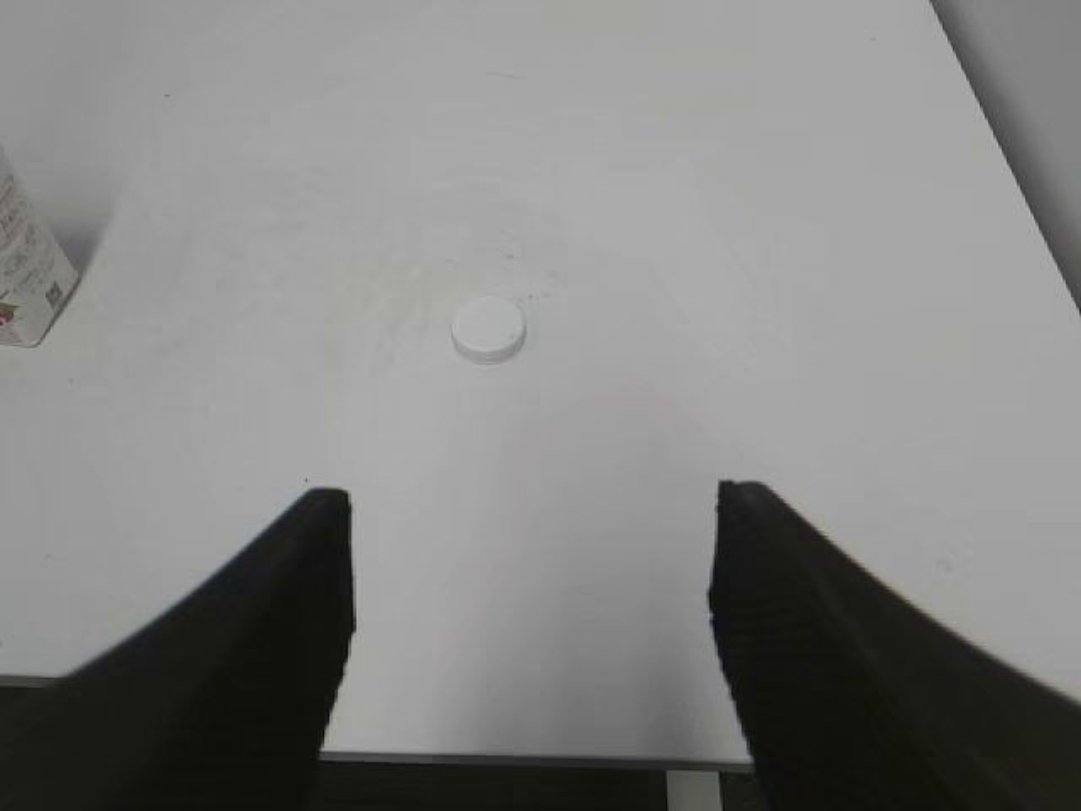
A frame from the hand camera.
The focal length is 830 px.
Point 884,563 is 0 mm above the table.
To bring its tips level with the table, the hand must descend 230 mm.
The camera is 343 mm above the table.
